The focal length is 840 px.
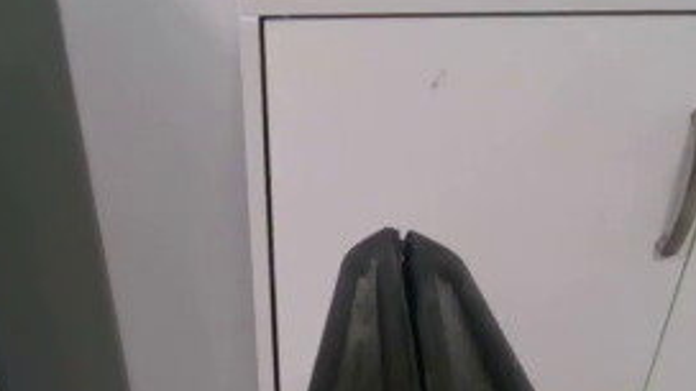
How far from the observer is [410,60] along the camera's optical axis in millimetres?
416

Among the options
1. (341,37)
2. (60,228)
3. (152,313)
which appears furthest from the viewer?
(152,313)

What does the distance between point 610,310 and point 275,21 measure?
0.269 meters

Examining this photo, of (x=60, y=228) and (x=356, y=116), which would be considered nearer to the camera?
(x=356, y=116)

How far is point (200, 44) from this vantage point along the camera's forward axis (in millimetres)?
699

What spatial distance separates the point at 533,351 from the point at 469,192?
0.426 ft

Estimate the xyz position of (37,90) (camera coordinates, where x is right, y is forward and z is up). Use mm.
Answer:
(-217, 598, 72)

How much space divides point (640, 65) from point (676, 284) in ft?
0.494

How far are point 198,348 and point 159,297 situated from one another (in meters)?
0.076

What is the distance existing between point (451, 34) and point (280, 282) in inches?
6.55

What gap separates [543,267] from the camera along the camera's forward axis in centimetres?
49.0

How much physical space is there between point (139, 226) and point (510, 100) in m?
0.449

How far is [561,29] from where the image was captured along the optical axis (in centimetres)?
41.6

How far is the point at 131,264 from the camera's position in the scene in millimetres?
799

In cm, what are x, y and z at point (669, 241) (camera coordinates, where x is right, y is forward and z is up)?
(18.2, 48.2, -2.7)

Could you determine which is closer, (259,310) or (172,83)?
(259,310)

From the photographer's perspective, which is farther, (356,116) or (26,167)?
(26,167)

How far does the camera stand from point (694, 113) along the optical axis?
446mm

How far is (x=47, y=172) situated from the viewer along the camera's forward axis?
2.019 ft

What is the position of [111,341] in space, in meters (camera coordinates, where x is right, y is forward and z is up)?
(-0.226, 0.793, -0.139)

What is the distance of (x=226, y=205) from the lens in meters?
0.773

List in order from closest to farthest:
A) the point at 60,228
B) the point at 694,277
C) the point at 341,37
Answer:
the point at 341,37
the point at 694,277
the point at 60,228

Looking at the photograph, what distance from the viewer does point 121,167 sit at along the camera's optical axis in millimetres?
748
